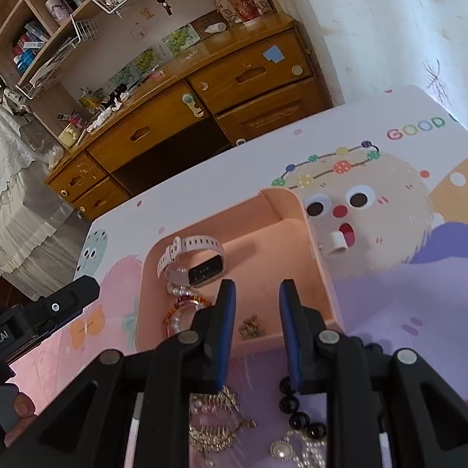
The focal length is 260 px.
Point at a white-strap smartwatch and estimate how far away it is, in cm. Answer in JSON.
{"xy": [183, 276], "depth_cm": 27.2}
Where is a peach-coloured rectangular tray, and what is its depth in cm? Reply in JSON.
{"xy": [266, 238], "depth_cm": 26.6}
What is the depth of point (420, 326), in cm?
15.5
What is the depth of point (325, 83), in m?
0.703
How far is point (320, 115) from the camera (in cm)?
35.0
